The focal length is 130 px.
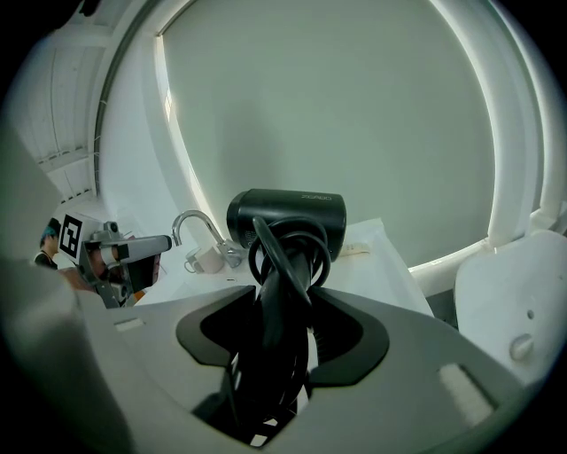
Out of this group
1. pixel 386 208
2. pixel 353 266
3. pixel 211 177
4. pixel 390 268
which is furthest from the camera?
pixel 211 177

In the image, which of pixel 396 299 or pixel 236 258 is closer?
pixel 396 299

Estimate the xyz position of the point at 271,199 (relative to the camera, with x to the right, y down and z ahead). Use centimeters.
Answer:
(-1.4, -2.7, 14.1)

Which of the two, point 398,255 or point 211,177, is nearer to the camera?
point 398,255

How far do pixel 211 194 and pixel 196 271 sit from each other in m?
0.38

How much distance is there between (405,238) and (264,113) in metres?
0.75

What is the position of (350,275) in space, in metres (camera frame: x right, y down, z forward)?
(0.158, 0.123, 0.291)

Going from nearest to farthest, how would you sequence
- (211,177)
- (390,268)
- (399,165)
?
(390,268), (399,165), (211,177)

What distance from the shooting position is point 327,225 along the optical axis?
13.0 cm

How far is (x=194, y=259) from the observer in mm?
465

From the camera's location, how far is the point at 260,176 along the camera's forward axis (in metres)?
0.52

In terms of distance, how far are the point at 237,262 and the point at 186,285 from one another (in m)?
0.29

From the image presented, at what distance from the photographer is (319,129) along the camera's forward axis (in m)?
0.39

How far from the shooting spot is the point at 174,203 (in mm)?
574

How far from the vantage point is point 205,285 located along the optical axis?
45.3cm

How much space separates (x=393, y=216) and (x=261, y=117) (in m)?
0.63

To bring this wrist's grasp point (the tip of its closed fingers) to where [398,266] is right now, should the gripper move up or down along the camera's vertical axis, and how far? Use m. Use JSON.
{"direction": "down", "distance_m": 0.041}

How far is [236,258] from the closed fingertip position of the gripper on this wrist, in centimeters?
39.9

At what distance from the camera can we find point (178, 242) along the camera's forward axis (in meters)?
0.31

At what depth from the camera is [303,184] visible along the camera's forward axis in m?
0.49

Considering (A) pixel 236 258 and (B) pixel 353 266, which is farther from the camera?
(A) pixel 236 258

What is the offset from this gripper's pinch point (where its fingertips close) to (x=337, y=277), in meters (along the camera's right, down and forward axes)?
(0.136, 0.076, 0.196)

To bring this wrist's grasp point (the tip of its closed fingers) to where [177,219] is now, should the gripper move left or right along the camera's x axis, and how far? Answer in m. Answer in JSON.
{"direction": "left", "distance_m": 0.290}

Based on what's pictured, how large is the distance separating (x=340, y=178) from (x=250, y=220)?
0.42 metres

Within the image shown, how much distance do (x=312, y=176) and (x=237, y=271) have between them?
438 mm

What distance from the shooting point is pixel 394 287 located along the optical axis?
0.689 feet

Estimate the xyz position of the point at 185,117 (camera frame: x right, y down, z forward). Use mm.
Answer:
(-505, -546, 481)
